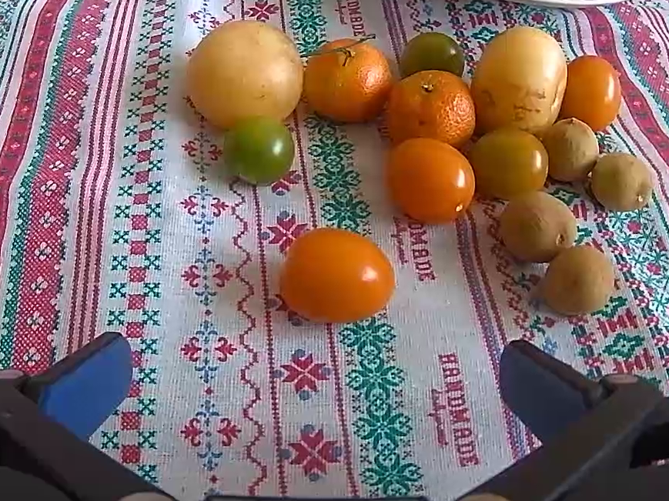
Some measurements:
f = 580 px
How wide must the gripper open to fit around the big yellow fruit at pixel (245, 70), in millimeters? 49 millimeters
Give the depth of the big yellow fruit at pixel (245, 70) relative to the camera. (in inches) 8.9 inches
